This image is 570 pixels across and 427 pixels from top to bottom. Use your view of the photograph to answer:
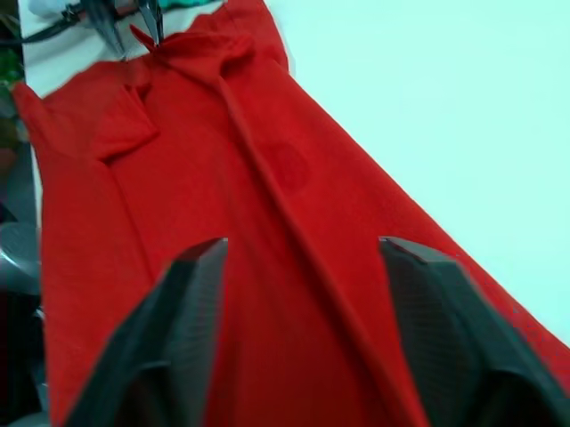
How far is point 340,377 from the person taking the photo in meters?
0.130

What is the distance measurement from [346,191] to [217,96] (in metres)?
0.133

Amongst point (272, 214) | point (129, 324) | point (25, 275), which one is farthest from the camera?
point (25, 275)

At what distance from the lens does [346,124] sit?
0.236 metres

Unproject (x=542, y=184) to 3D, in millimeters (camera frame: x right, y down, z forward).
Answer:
(131, -14, 175)

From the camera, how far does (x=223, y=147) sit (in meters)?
0.225

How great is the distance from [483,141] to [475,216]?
0.056 metres

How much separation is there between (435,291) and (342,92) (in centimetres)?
21.5

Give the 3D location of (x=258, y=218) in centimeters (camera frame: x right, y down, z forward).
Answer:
(-1.4, 0.3, 18.5)

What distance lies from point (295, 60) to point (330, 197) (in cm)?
16.3

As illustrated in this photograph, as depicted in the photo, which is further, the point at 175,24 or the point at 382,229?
the point at 175,24

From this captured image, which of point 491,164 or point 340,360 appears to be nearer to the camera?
point 340,360

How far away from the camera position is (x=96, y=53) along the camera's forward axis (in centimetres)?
34.9

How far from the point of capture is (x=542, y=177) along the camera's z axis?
0.583 ft

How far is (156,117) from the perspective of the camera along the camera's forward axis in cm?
26.2

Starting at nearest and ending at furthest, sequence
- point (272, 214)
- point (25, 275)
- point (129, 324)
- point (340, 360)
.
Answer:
point (129, 324)
point (340, 360)
point (272, 214)
point (25, 275)

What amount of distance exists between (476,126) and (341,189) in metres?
0.097

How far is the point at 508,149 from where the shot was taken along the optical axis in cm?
19.3

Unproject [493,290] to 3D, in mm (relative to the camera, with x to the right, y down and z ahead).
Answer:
(85, 32, 141)

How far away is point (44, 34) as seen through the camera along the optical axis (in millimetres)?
366

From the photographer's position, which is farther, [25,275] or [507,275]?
[25,275]

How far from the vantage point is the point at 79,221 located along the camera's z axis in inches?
7.79
